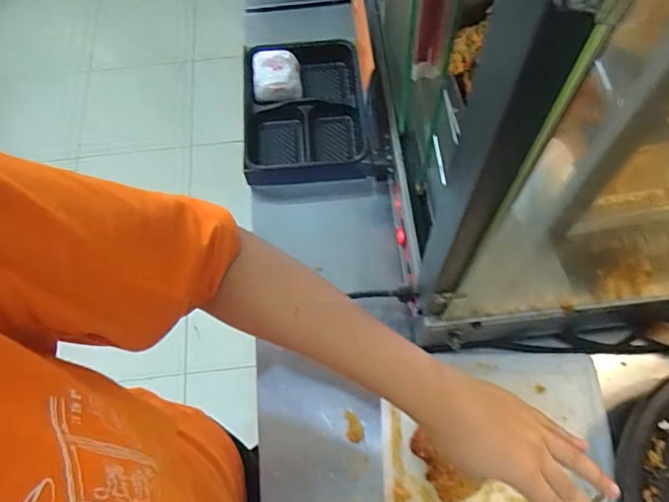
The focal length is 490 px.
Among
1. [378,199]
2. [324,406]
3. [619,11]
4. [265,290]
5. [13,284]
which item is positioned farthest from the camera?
[378,199]

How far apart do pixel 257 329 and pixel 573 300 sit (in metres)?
0.29

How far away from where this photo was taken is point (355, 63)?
0.72 metres

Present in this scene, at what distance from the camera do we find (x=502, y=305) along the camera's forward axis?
0.45 metres

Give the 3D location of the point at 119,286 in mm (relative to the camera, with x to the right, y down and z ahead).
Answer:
(-119, 20, 272)

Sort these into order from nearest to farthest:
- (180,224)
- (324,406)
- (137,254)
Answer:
(137,254) → (180,224) → (324,406)

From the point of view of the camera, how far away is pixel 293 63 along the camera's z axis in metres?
0.69

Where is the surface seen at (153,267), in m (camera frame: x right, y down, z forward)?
(-0.107, 0.010, 0.291)

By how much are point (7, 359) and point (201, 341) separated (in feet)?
4.11

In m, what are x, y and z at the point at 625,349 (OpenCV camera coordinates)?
(0.346, 0.117, 0.570)

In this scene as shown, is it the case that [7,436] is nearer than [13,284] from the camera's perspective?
Yes

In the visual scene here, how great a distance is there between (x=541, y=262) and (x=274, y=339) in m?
0.22

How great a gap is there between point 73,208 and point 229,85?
5.982ft

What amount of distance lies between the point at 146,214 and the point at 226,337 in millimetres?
1155

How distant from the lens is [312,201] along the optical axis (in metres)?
0.67

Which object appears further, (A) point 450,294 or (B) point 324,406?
(B) point 324,406

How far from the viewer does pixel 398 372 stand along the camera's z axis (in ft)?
1.19

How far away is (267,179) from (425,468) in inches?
15.97

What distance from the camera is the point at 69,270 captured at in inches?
9.62

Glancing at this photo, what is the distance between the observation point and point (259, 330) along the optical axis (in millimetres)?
376

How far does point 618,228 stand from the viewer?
40.4 cm

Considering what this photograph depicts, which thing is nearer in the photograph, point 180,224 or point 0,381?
point 0,381

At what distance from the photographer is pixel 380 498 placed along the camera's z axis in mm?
512
